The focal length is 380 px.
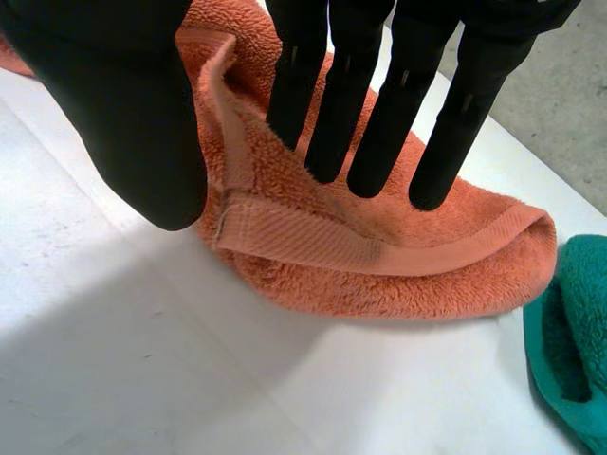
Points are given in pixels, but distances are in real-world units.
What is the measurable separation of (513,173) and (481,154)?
5.1cm

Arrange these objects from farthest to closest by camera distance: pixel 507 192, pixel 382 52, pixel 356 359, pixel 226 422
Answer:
1. pixel 382 52
2. pixel 507 192
3. pixel 356 359
4. pixel 226 422

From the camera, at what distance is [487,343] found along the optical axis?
212mm

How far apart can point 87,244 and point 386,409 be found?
0.136 metres

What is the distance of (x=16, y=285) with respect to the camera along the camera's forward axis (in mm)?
118

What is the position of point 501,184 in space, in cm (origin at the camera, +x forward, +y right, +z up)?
(38.0, 20.5, 4.1)

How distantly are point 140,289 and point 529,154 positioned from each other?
1.822 feet

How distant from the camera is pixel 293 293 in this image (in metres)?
0.156

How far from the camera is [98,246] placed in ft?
0.456

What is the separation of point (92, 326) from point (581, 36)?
59.2 cm

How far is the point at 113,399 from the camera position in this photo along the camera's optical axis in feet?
0.368

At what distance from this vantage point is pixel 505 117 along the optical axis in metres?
0.532

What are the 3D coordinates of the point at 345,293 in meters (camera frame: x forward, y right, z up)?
(0.165, 0.020, -0.030)

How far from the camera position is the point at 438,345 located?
0.192 m

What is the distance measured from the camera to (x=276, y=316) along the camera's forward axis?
158 millimetres

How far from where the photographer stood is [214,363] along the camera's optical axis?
13.3cm

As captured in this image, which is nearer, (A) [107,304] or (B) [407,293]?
(A) [107,304]

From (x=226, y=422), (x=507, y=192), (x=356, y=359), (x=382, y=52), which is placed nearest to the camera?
(x=226, y=422)

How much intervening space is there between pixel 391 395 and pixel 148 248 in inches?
4.69

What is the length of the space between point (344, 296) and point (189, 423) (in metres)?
0.079

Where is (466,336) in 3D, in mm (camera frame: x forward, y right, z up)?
(207, 92, -62)

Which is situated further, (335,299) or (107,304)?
(335,299)

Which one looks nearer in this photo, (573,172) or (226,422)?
(226,422)
